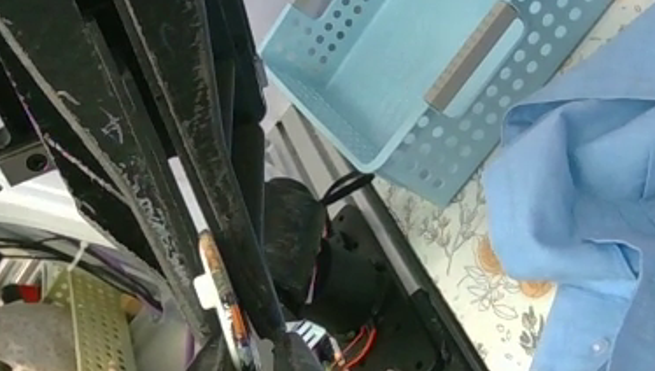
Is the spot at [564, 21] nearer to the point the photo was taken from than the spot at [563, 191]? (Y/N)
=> N.
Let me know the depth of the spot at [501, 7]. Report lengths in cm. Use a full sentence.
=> The distance between the lens and the spot at [501, 7] is 50.6 cm.
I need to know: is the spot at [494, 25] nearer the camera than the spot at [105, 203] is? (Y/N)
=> N.
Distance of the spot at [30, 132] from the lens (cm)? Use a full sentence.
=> The spot at [30, 132] lies at roughly 20.5 cm from the camera.
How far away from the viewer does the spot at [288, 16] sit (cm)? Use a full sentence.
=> The spot at [288, 16] is at a depth of 75.6 cm.
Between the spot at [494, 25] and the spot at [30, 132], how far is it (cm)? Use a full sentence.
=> The real-world distance between the spot at [30, 132] and the spot at [494, 25] is approximately 36.8 cm.
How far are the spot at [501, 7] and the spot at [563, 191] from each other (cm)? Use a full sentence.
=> The straight-line distance between the spot at [501, 7] and the spot at [563, 191] is 13.6 cm.
